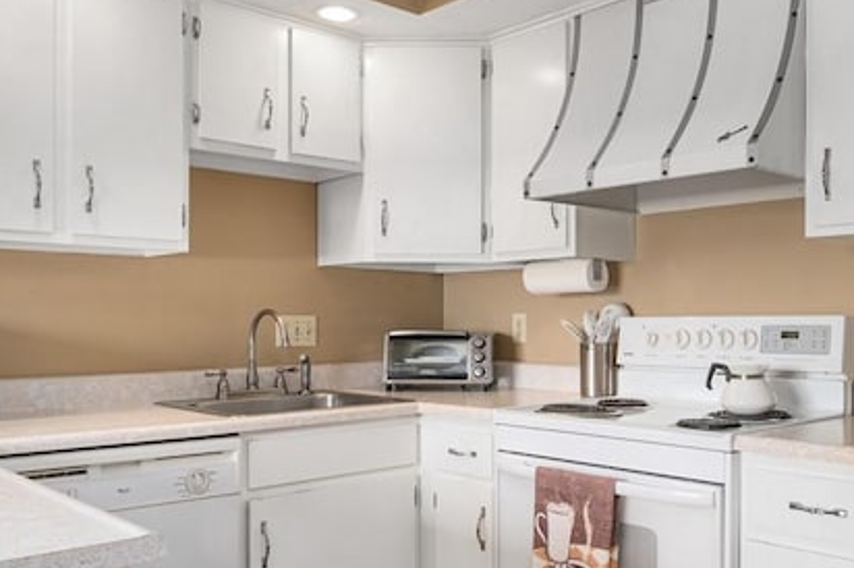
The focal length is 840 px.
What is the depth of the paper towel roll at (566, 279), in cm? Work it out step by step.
Edge pixels: (521, 279), (610, 275)
Actual span ≈ 31.9 cm
Apparent span = √((610 - 521)² + (279 - 275)²) = 89 px
Distance from the camera = focal length × actual span / apparent span = 840 × 31.9 / 89 = 301.1 cm
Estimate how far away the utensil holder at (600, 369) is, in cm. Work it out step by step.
Edge pixels: (597, 341), (597, 398)
Actual span ≈ 19.9 cm
Apparent span = 398 - 341 = 57 px
Distance from the camera = focal length × actual span / apparent span = 840 × 19.9 / 57 = 293.3 cm
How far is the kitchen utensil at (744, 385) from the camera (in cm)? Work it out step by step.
Edge pixels: (706, 388), (772, 388)
Actual span ≈ 18.3 cm
Apparent span = 772 - 706 = 66 px
Distance from the camera = focal length × actual span / apparent span = 840 × 18.3 / 66 = 232.9 cm
